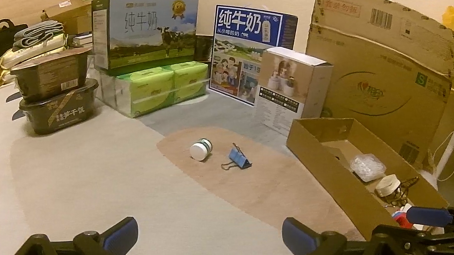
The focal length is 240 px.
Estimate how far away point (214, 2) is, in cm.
125.5
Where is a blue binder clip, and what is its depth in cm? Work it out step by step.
Pixel: (240, 160)
Edge pixels: (228, 156), (249, 167)
Span in pixels = √((249 - 228)² + (167 - 156)²) = 24 px
Physical span ≈ 4.3 cm
Distance from the camera = focal length × physical span / span in pixels = 240 × 4.3 / 24 = 43.0 cm
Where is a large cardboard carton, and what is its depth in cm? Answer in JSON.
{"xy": [309, 142], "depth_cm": 41.9}
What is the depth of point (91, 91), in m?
0.497
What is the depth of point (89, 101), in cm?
50.6
